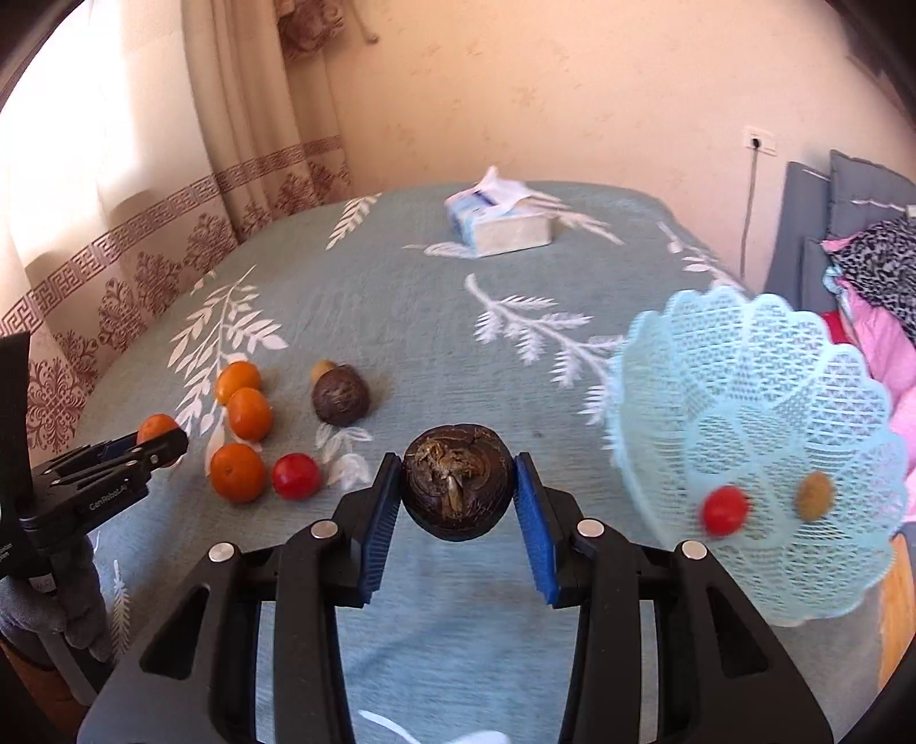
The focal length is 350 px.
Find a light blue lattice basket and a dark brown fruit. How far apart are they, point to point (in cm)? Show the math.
Light blue lattice basket: at (726, 388), depth ≈ 18.9 cm
Dark brown fruit: at (459, 471), depth ≈ 10.5 cm
Gap in the image plane ≈ 18.7 cm
Depth gap = 18.9 − 10.5 = 8.4 cm
Distance = √(gap in the image plane² + depth gap²) = √(18.7² + 8.4²) = 20.5 cm
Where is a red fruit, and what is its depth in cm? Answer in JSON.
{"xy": [297, 476], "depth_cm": 18.2}
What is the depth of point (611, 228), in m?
0.407
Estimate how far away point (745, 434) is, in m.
0.165
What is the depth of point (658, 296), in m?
0.288
